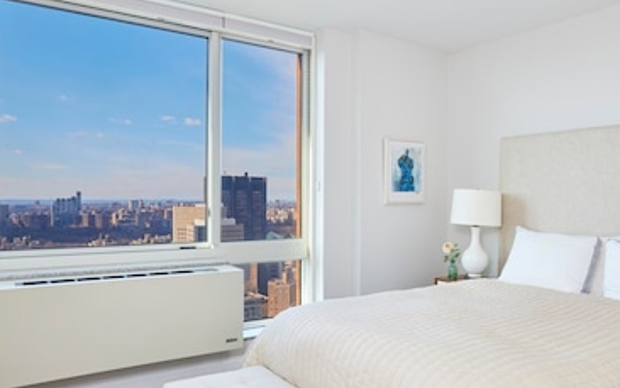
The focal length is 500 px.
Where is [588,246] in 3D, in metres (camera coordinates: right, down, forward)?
(1.77, 0.33, 2.98)

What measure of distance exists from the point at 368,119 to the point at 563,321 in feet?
7.76

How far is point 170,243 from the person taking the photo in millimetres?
3732

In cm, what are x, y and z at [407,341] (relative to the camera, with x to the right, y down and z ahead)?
(37, 56, 185)

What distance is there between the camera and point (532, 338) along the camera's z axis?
1890 mm

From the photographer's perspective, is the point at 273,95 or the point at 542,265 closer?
the point at 542,265

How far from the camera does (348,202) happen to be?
160 inches

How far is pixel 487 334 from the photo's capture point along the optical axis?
1939 millimetres

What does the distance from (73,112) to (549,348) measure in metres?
3.16

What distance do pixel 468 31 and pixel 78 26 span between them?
2763mm

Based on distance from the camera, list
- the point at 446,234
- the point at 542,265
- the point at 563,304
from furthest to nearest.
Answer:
the point at 446,234 → the point at 542,265 → the point at 563,304

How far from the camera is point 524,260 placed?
10.6 ft

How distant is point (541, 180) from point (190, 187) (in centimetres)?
258

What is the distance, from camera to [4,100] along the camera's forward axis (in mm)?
3292

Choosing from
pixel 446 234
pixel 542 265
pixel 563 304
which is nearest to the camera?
pixel 563 304

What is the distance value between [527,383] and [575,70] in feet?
9.10

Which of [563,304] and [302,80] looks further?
[302,80]

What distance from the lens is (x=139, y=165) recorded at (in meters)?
3.66

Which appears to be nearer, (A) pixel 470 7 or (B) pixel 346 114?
(A) pixel 470 7

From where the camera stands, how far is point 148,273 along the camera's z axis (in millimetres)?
3443

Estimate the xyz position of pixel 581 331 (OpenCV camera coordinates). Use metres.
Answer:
(1.15, 0.58, 1.96)

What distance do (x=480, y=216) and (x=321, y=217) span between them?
4.07 feet

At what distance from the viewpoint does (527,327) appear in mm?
2043
